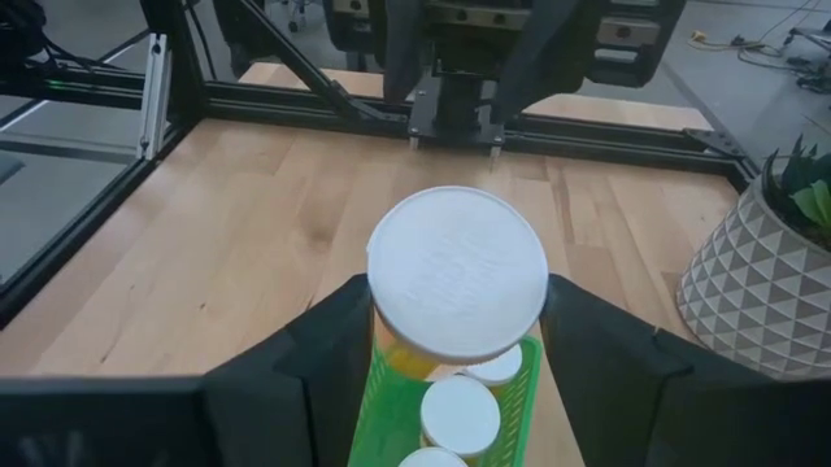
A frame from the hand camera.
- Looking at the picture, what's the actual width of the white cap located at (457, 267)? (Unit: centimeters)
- 4.4 centimeters.
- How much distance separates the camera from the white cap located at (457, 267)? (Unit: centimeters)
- 10.3 centimeters.
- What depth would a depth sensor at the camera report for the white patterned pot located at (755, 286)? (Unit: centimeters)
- 31.0 centimeters.
